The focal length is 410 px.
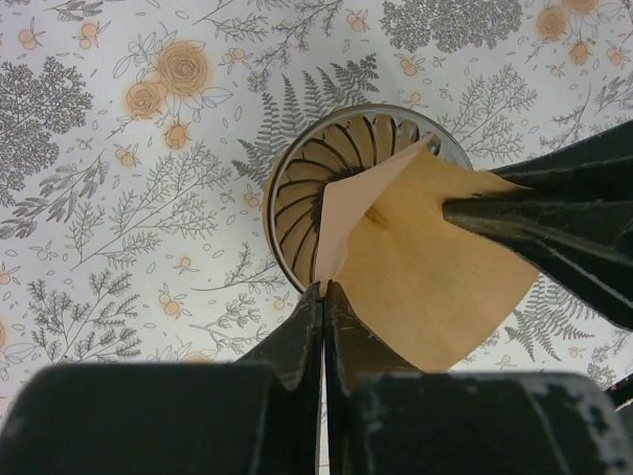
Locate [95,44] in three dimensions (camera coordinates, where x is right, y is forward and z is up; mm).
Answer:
(-180, 337, 157)

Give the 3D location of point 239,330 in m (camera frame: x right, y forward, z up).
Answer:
(-0.069, 0.368, -0.083)

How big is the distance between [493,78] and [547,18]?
0.251ft

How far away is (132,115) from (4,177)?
4.49 inches

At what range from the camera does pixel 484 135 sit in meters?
0.37

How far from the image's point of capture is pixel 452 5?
36.0 centimetres

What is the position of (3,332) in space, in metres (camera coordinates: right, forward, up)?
(-0.264, 0.350, -0.080)

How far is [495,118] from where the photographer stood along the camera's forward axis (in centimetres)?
37.3

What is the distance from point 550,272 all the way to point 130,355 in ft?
1.12

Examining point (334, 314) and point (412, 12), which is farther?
point (412, 12)

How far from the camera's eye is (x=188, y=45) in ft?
1.13

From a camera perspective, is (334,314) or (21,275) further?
(21,275)

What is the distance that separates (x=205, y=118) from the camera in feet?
1.15

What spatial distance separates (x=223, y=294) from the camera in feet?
1.20

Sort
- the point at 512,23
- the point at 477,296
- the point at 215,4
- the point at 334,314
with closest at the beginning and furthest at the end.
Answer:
the point at 334,314
the point at 477,296
the point at 215,4
the point at 512,23

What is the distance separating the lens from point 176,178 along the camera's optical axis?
0.35 metres

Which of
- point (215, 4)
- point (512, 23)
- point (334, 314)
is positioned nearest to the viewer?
point (334, 314)

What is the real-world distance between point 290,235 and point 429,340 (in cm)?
8.5

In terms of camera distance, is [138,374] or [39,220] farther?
[39,220]

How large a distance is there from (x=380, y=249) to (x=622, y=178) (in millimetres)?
94

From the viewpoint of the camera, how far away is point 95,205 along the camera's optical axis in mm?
348

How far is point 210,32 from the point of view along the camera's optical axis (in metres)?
0.34

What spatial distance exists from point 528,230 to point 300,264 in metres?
0.11
